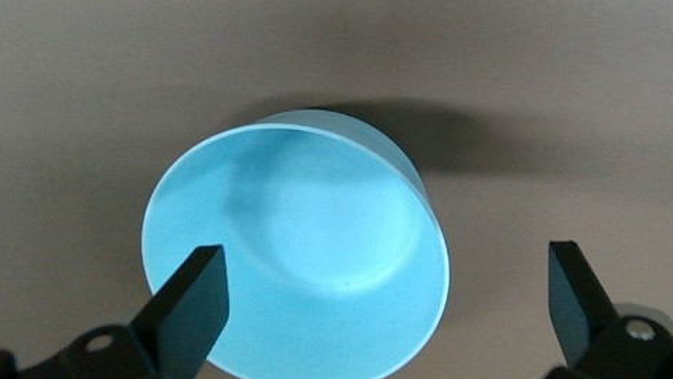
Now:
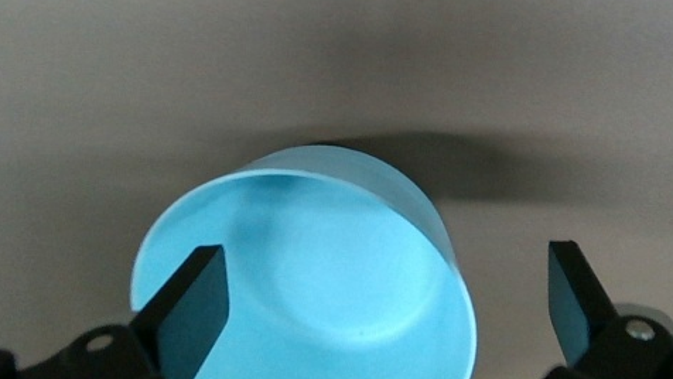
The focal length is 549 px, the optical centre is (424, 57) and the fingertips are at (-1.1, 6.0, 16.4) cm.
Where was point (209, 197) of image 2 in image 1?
[211, 154]
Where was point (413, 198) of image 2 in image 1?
[396, 154]
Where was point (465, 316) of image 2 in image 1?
[441, 264]
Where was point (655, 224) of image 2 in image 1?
[633, 192]
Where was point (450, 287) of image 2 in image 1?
[428, 239]
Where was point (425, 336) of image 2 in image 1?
[404, 283]
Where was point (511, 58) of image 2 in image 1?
[495, 42]
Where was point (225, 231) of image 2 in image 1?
[223, 188]
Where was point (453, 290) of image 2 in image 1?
[430, 241]
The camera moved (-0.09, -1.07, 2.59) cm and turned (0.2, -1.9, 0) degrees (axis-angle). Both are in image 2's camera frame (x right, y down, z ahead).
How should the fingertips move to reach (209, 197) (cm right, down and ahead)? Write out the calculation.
Match in image 1: (211, 154)
Lens distortion: small
Corrected for the turn = (211, 154) rotated by (-0.2, 1.9, 0) degrees = (232, 155)
Shift in y = 155 - 197 = -42 px
Pixels from centre = 155 - 57 = 98 px
Depth = (focal length × move down - pixels from centre × move ahead) / shift = (549 × (-1.07) - 98 × 2.59) / (-42) = (-587.43 - 253.82) / (-42) = -841.25 / (-42) = 20.0 cm
Right of the camera = (x - centre x) × depth / focal length = (209 - 424) × 20.0 / 549 = -7.8 cm
Down from the camera = (y - centre y) × depth / focal length = (197 - 57) × 20.0 / 549 = 5.1 cm
Offset = (right, down, depth) - fingertips = (-7.8, 5.1, 20.0) - (-1.1, 6.0, 16.4) = (-6.7, -0.9, 3.6) cm
Would the fingertips close on that exact spot? no
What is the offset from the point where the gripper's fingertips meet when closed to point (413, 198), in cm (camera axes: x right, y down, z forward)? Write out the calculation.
Match in image 1: (396, 154)
Lens distortion: small
Corrected for the turn = (396, 154) rotated by (-0.2, 1.9, 0) degrees = (414, 156)
Shift in y = 156 - 198 = -42 px
Pixels from centre = 156 - 57 = 99 px
Depth = (focal length × move down - pixels from centre × move ahead) / shift = (549 × (-1.07) - 99 × 2.59) / (-42) = (-587.43 - 256.41) / (-42) = -843.84 / (-42) = 20.1 cm
Right of the camera = (x - centre x) × depth / focal length = (413 - 424) × 20.1 / 549 = -0.4 cm
Down from the camera = (y - centre y) × depth / focal length = (198 - 57) × 20.1 / 549 = 5.2 cm
Offset = (right, down, depth) - fingertips = (-0.4, 5.2, 20.1) - (-1.1, 6.0, 16.4) = (0.7, -0.8, 3.7) cm
Would the fingertips close on that exact spot? no
